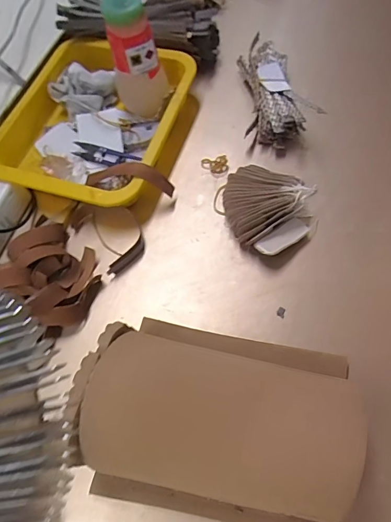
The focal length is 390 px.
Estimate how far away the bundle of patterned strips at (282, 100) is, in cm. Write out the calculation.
Edges: (237, 58), (293, 139)
True size ≈ 13.1 cm
Size in the image = √((293 − 237)² + (139 − 58)²) = 98 px
Distance = focal length × true size ÷ size in the image = 390 × 13.1 ÷ 98 = 52.1 cm
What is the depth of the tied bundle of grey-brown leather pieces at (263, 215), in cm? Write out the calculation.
Edges: (222, 192), (315, 192)
True size ≈ 10.6 cm
Size in the image = 315 − 222 = 93 px
Distance = focal length × true size ÷ size in the image = 390 × 10.6 ÷ 93 = 44.5 cm
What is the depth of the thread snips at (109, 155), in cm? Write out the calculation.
Edges: (74, 143), (142, 159)
True size ≈ 8.8 cm
Size in the image = √((142 − 74)² + (159 − 143)²) = 70 px
Distance = focal length × true size ÷ size in the image = 390 × 8.8 ÷ 70 = 49.0 cm
